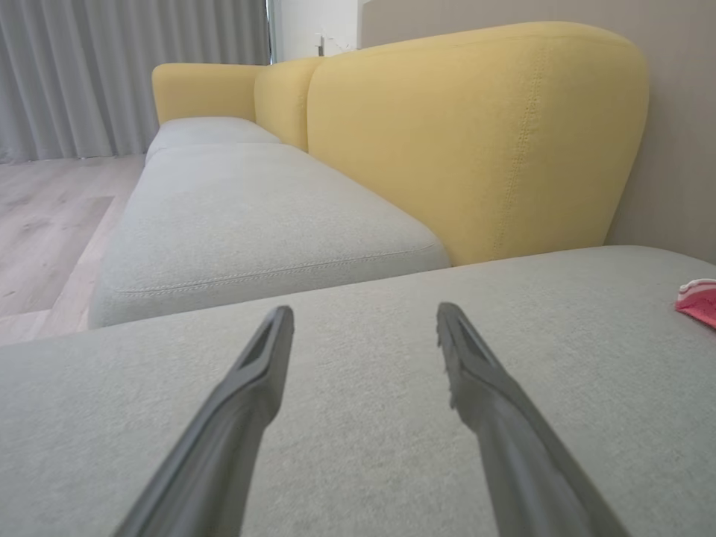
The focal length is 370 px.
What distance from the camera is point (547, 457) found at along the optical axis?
0.058 meters

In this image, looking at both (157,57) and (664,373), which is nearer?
(664,373)

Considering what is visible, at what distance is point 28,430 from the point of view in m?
0.217

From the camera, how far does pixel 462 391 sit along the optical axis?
81mm

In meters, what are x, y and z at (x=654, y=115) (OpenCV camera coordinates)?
(0.532, -0.276, 0.638)

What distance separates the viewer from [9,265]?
1252 mm

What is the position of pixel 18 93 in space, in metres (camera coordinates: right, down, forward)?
(-2.590, -1.339, 2.728)

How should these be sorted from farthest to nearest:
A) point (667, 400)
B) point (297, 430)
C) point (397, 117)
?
point (397, 117), point (667, 400), point (297, 430)

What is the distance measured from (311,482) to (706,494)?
8.59 inches

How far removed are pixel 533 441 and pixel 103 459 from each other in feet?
0.772

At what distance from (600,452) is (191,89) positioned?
9.298 ft

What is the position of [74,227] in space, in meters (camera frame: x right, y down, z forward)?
(-1.237, -0.178, 1.578)

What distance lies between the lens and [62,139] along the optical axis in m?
2.922

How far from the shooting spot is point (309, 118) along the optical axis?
144.5cm

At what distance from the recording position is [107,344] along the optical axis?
12.11 inches

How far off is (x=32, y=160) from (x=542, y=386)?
392.5 centimetres

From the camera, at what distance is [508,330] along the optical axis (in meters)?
0.312

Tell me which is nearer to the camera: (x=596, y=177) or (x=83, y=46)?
(x=596, y=177)

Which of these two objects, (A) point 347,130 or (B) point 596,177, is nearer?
(B) point 596,177

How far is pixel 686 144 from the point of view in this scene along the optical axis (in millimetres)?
600

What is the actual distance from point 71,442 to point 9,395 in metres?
0.085

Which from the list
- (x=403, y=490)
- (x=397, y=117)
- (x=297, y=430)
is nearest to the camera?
(x=403, y=490)

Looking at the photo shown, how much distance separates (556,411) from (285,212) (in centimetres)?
52.3
